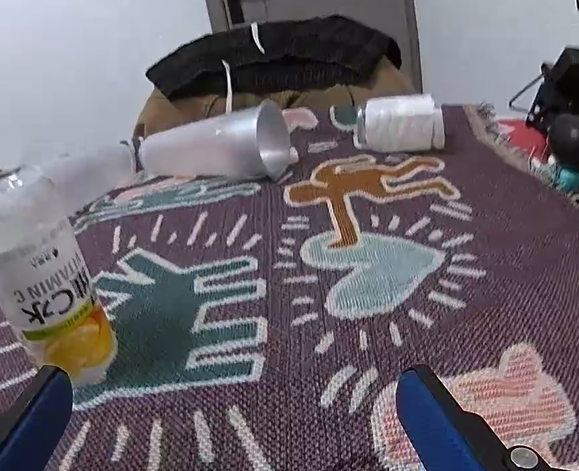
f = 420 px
Operator: I'd like the distance from the camera to the spot at [185, 228].
A) 0.274 m
B) 0.569 m
C) 0.395 m
D) 0.821 m
Robot: C
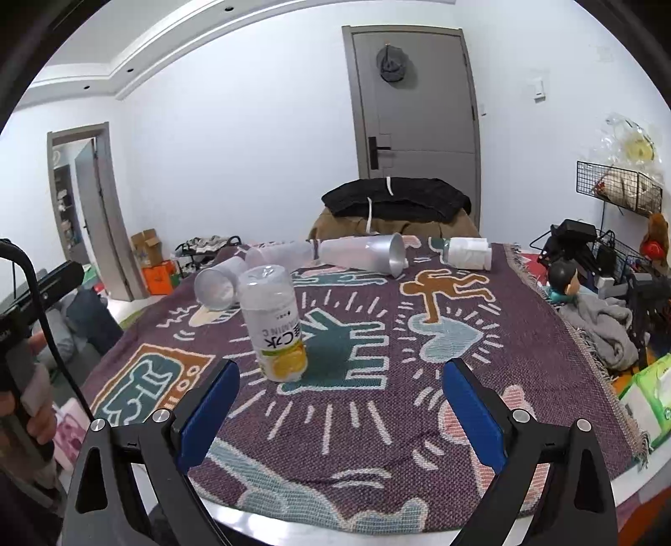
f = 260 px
Operator: I'd like the distance from the camera to the spot at [480, 96].
A) 0.593 m
B) 1.173 m
C) 0.834 m
D) 0.421 m
Robot: B
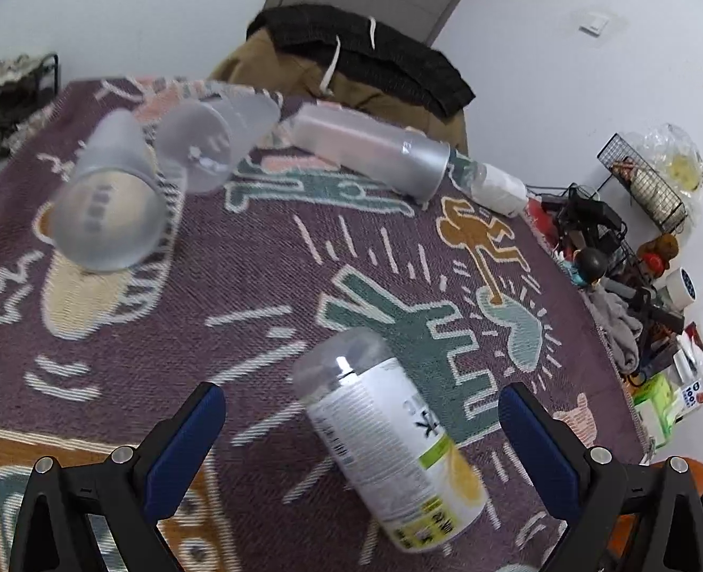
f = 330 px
Operator: I'd like the distance from the camera to the spot at [166, 90].
A) 0.125 m
B) 0.195 m
C) 0.303 m
D) 0.080 m
Robot: C
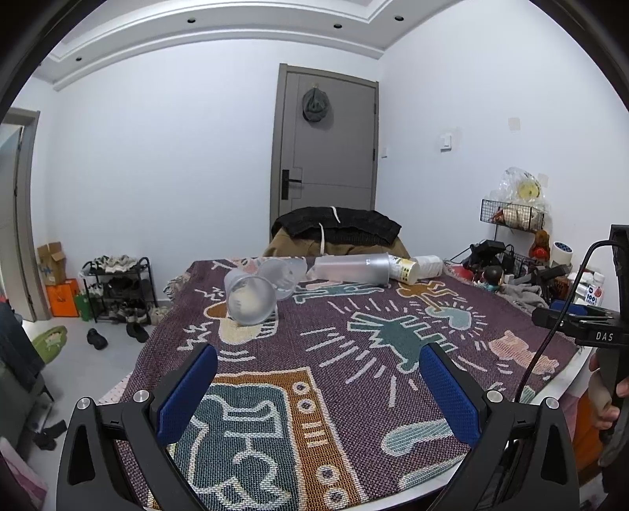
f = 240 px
Operator: I'd like the distance from the camera to the spot at [177, 248].
A) 1.191 m
B) 1.681 m
Robot: B
